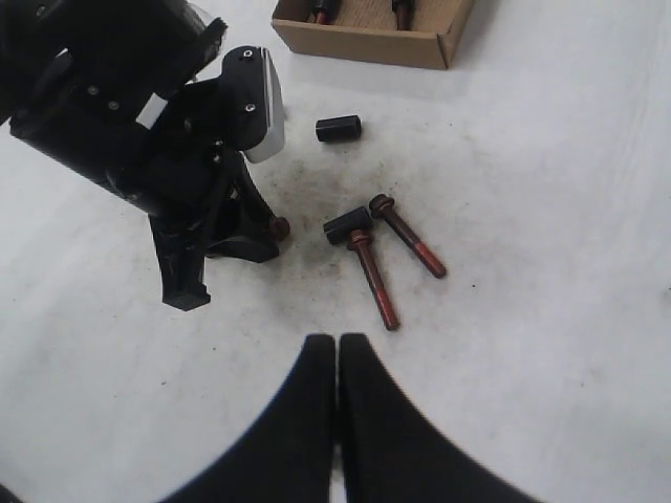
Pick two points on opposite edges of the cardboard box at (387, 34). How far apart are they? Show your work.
Actual size: about 15.6 cm
Edges: (278, 34), (460, 34)
Size in the image = 460 - 278 = 182 px
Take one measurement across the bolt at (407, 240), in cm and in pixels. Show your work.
Actual size: about 7.1 cm
Edges: (375, 198), (436, 277)
Size in the image = sqrt((436 - 375)^2 + (277 - 198)^2) = 100 px
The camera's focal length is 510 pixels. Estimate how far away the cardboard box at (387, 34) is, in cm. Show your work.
Depth = focal length * actual size / size in the image = 510 * 15.6 / 182 = 43.7 cm
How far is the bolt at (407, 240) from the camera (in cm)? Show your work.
Depth = focal length * actual size / size in the image = 510 * 7.1 / 100 = 36.2 cm
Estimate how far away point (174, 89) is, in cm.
24.8
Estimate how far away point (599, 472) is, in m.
0.280
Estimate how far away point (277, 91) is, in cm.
28.8
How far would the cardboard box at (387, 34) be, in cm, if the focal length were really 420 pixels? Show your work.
Depth = focal length * actual size / size in the image = 420 * 15.6 / 182 = 36.0 cm
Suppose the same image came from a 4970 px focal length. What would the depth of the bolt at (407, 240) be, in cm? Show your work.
Depth = focal length * actual size / size in the image = 4970 * 7.1 / 100 = 352.9 cm
